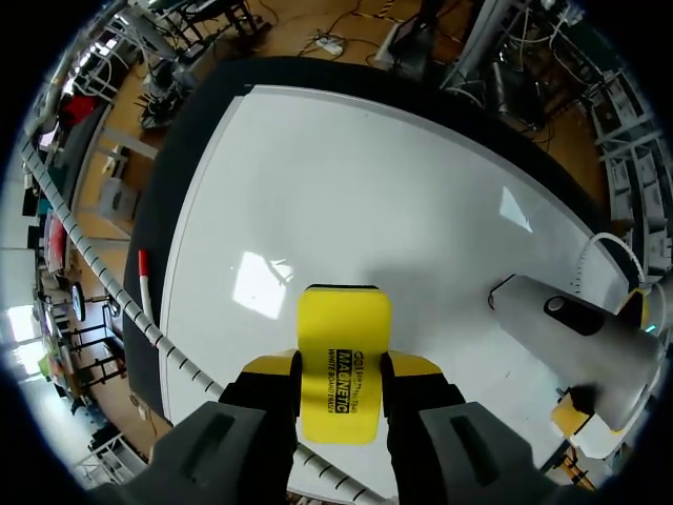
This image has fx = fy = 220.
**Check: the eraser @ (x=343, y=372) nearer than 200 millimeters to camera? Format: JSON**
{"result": true}

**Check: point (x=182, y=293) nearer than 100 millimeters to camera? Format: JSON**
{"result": false}

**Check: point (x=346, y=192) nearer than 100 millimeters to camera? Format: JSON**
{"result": false}

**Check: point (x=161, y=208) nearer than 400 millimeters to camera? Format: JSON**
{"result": true}

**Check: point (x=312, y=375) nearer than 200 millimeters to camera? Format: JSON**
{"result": true}

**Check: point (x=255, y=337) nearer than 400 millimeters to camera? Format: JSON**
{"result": true}

